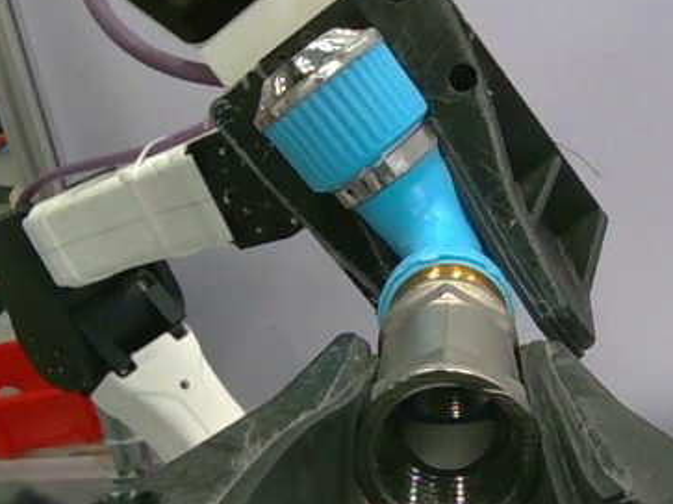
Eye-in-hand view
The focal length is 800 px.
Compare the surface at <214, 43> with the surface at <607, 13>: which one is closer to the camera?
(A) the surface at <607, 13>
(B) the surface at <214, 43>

B

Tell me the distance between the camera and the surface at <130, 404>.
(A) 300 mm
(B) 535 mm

B

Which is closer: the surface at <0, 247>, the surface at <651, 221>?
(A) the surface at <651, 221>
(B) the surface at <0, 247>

B

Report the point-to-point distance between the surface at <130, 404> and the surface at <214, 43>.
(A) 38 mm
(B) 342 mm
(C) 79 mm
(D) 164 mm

B

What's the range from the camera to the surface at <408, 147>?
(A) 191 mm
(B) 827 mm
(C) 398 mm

A

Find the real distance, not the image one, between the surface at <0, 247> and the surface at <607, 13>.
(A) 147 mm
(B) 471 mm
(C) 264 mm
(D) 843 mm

B

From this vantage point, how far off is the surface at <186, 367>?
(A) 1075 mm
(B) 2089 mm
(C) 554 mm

C

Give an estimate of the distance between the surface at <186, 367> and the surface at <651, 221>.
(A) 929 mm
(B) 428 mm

B

